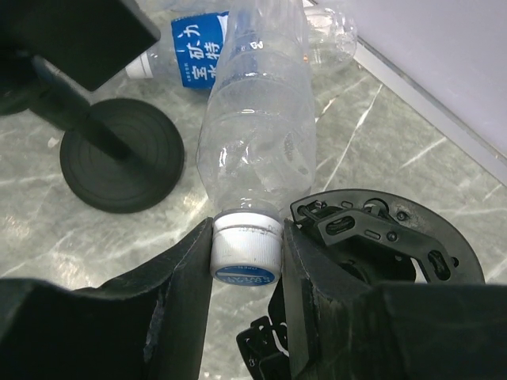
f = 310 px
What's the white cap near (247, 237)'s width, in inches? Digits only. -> 1.1
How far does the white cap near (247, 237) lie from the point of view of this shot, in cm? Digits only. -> 12.0
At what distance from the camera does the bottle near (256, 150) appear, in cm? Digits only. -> 14.7
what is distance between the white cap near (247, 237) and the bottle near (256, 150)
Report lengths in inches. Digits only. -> 1.8
